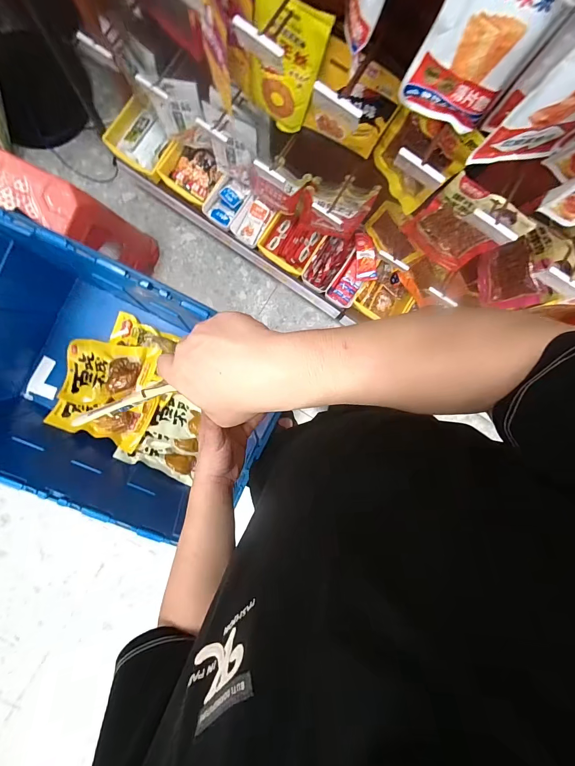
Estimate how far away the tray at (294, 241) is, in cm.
114.8
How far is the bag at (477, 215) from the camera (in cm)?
73.4
